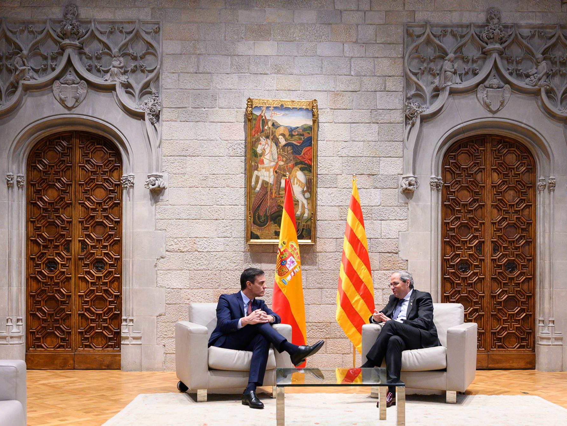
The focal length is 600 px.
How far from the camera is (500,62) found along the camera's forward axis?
6931 millimetres

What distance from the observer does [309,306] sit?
269 inches

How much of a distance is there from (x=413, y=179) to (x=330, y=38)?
1.90 m

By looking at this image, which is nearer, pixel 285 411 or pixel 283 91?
pixel 285 411

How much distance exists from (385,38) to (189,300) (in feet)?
12.5

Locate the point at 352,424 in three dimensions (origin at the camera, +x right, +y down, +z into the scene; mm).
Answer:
(495, 1507, 4247)

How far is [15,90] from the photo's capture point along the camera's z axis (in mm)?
6880

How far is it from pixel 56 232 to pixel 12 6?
8.66ft

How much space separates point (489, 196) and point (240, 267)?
3.04 meters

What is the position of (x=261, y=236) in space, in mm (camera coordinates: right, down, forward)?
(-255, 267, 6817)

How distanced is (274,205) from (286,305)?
126 cm

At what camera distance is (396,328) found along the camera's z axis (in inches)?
200

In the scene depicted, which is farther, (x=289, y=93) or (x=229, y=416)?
(x=289, y=93)

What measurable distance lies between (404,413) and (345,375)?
19.0 inches

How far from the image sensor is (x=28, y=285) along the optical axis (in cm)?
692

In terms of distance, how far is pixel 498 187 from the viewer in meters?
7.01

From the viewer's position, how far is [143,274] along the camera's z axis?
680 centimetres

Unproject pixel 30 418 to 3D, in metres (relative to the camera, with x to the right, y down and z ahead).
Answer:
(-1.93, 1.56, 4.57)

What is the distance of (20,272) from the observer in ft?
22.4

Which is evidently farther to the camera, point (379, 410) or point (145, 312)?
point (145, 312)

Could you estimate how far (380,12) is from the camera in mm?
7003
